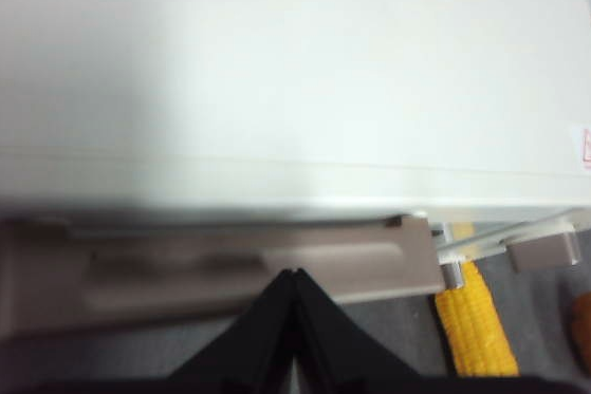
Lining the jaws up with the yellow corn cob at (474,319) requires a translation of 0.142m right and 0.159m down.
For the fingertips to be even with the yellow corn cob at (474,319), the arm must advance 0.215m.
